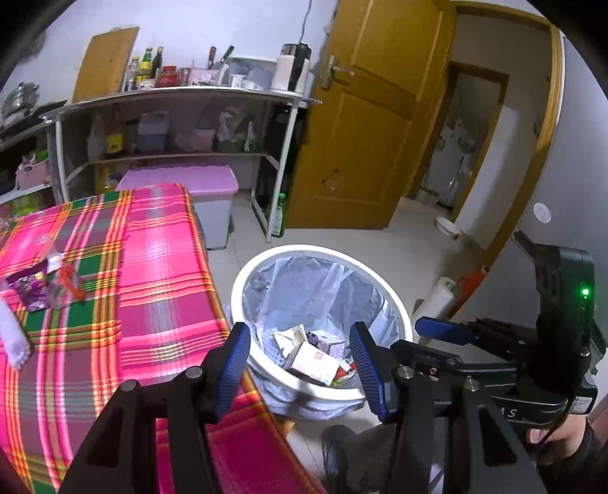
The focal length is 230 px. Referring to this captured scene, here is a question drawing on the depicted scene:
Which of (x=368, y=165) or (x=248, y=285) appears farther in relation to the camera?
(x=368, y=165)

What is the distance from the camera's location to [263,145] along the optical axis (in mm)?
1165

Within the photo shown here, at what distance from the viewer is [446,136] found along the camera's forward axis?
2275 millimetres

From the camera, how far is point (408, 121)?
1.098 meters

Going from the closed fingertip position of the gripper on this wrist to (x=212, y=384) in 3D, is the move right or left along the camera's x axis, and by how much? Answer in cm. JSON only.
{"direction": "left", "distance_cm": 3.2}

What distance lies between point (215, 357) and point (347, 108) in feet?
4.008

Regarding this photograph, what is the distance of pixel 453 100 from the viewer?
1.914 metres

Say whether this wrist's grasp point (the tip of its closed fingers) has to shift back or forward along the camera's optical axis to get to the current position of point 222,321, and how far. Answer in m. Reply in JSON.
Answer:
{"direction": "forward", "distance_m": 0.072}

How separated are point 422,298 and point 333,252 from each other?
988 mm

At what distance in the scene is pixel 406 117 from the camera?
107.4 cm

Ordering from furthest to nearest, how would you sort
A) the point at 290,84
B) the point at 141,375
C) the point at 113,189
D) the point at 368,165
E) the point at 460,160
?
the point at 460,160
the point at 368,165
the point at 113,189
the point at 290,84
the point at 141,375

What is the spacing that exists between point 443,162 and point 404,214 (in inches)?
55.42

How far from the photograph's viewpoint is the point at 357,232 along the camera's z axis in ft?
4.958

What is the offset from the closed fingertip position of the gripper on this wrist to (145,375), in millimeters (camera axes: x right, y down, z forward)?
(-123, 52, 9)

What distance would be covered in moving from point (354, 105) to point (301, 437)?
54.24 inches

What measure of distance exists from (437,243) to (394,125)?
44.59 inches

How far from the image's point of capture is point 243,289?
27.4cm

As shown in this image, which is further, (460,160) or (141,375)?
(460,160)

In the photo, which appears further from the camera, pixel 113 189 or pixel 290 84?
pixel 113 189

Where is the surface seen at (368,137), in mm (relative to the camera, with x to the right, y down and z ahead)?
(370, -707, 1108)

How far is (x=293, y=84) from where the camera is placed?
0.697m

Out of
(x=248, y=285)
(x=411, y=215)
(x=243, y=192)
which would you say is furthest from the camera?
(x=411, y=215)

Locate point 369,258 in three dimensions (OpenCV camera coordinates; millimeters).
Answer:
(387, -40, 1301)

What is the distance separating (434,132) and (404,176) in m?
1.456

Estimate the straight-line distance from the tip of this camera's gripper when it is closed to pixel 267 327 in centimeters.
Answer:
27.4

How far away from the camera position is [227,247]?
1.094 meters

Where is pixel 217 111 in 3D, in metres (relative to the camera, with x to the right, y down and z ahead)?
(-0.455, -0.839, 1.005)
